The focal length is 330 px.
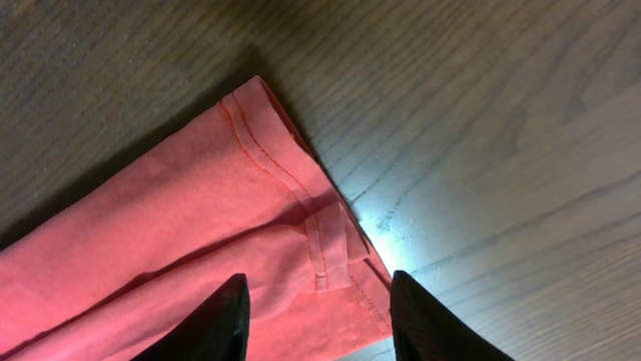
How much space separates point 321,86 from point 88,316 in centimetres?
17.8

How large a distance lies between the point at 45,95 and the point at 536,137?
23.3 centimetres

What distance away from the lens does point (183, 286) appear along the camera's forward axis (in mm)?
174

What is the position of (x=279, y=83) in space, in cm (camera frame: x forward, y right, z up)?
(14.7, -1.7, 4.3)

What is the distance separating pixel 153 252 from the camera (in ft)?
0.560

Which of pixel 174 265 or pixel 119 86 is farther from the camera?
pixel 174 265

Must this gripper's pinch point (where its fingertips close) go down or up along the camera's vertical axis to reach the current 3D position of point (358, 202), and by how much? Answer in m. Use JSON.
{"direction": "up", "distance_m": 0.023}

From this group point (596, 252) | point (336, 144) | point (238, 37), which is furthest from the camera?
point (596, 252)

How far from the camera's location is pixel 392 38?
142mm

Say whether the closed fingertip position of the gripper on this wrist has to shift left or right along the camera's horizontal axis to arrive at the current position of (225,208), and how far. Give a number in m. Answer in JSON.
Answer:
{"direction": "left", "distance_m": 0.046}

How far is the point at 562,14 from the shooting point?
142 millimetres

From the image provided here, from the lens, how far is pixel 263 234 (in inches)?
6.64

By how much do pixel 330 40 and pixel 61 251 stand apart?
6.83 inches

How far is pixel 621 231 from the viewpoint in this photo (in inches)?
7.42

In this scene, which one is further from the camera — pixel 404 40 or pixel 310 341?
pixel 310 341

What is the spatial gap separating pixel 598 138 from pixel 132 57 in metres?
0.228

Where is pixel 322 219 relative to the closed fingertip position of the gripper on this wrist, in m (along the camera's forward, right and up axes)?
(0.065, 0.002, 0.015)

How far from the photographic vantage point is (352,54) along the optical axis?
14.4 centimetres

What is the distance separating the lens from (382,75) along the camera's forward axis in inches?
5.83

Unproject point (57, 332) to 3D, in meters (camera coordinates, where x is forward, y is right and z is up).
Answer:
(0.183, -0.148, -0.087)

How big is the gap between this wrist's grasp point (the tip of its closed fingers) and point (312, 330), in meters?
0.118

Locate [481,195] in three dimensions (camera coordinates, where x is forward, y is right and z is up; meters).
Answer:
(0.174, 0.088, -0.009)

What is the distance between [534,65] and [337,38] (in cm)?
9.3

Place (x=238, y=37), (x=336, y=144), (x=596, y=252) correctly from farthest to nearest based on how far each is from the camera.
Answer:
(x=596, y=252) > (x=336, y=144) > (x=238, y=37)

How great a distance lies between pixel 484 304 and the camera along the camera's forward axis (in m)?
0.204

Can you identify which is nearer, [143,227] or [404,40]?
[404,40]

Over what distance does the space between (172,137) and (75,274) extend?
3.85 inches
